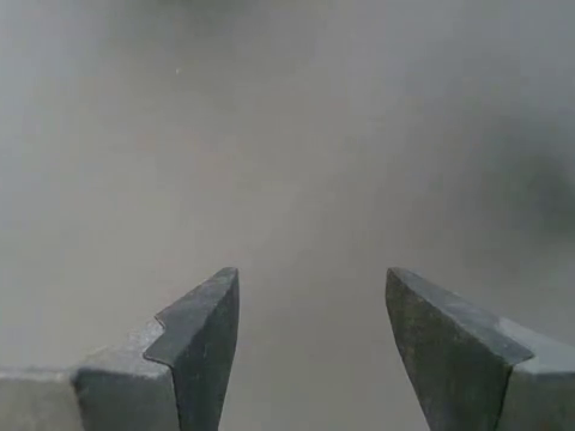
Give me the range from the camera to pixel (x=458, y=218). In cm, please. 26.0 cm from the camera.
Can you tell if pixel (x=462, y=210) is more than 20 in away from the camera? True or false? False.
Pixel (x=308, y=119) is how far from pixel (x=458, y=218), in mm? They're about 120 mm apart.
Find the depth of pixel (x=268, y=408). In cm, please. I'd say 23.2 cm.
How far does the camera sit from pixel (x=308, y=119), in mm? About 270 mm from the camera.
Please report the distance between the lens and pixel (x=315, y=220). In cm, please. The camera is 25.6 cm from pixel (x=315, y=220).
